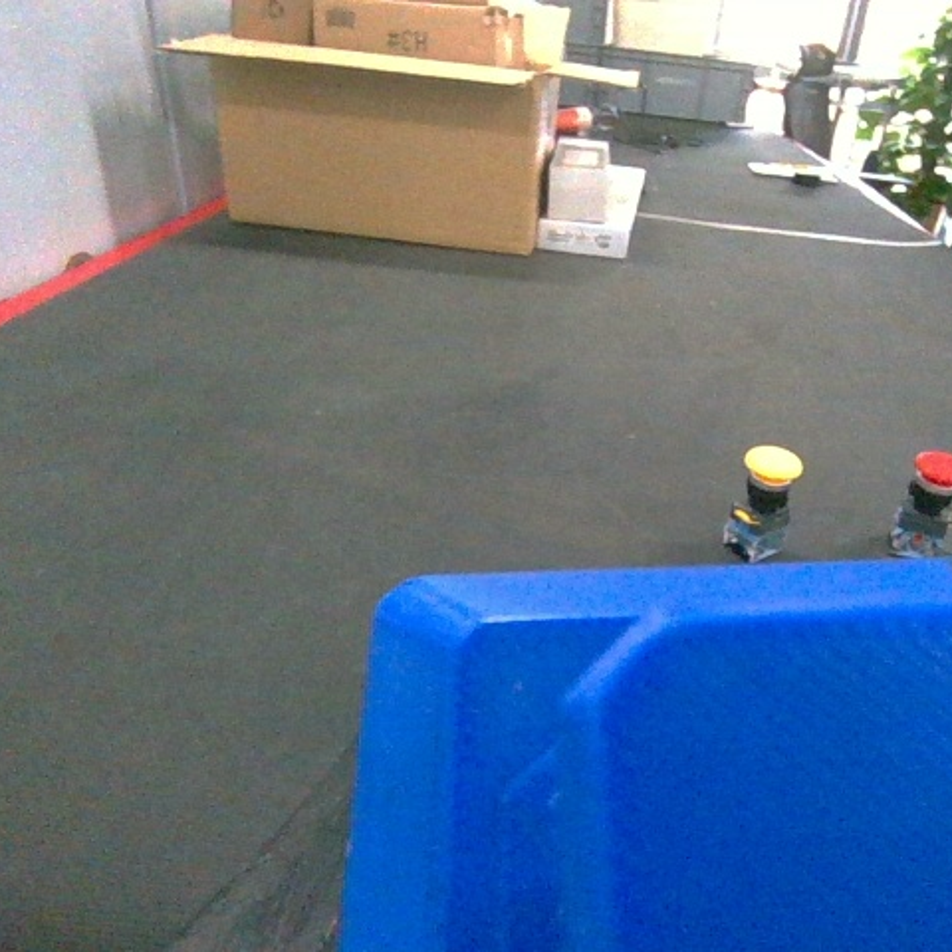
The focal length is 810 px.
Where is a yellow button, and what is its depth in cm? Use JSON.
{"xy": [774, 467], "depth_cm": 54.8}
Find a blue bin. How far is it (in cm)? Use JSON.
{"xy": [853, 754], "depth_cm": 6.4}
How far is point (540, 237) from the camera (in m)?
1.24
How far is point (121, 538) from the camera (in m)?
0.55
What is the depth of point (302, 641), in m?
0.48
